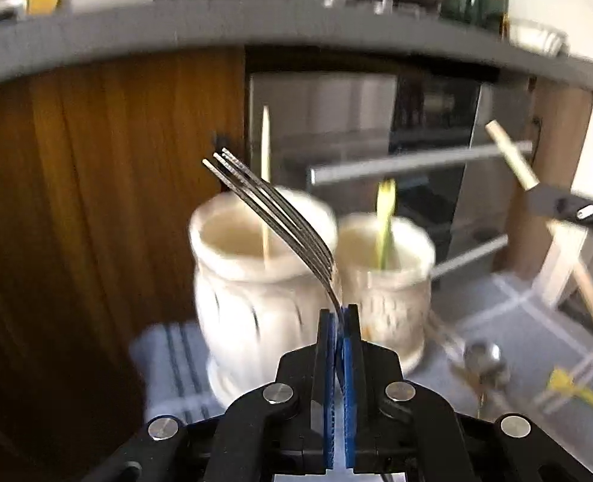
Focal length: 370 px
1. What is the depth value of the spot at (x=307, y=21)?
0.313 meters
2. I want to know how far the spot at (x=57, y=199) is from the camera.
0.309 meters
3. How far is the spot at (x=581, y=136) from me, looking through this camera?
0.828 meters
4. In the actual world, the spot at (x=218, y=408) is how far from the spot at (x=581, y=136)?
1.148 meters
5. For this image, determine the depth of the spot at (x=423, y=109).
0.479 meters
